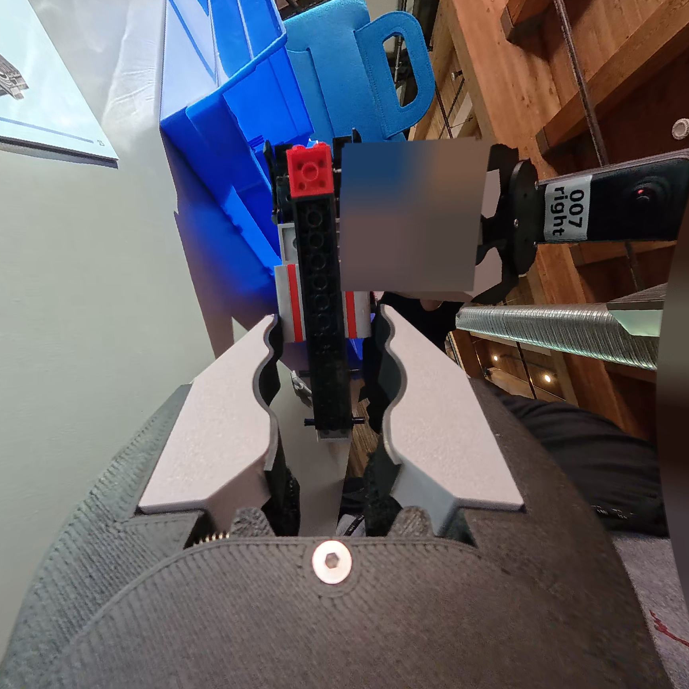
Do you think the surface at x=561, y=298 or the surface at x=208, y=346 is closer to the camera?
the surface at x=208, y=346
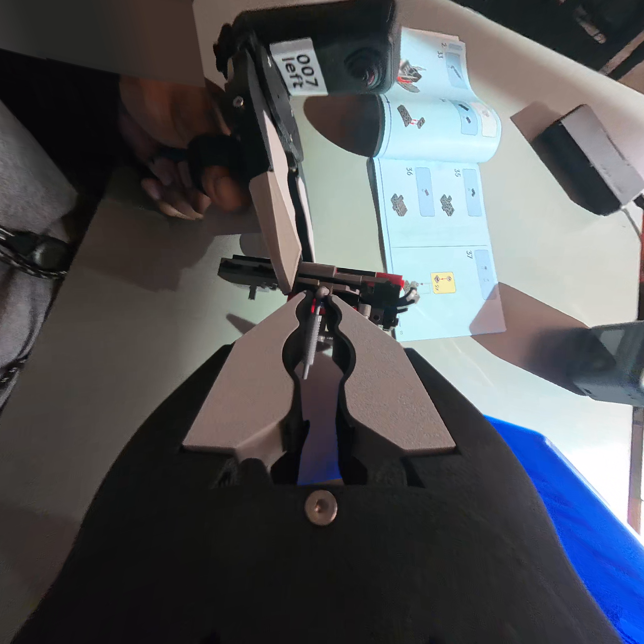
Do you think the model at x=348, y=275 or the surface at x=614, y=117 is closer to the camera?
the model at x=348, y=275
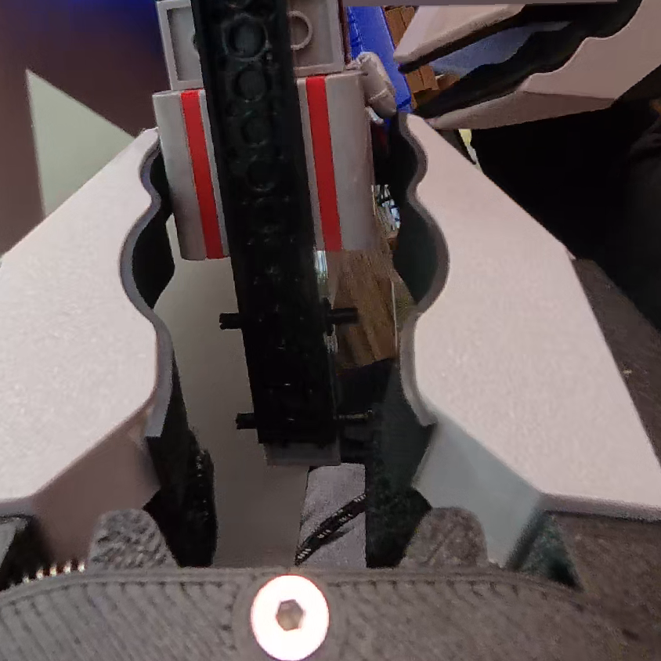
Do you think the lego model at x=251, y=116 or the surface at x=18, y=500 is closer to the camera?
the surface at x=18, y=500
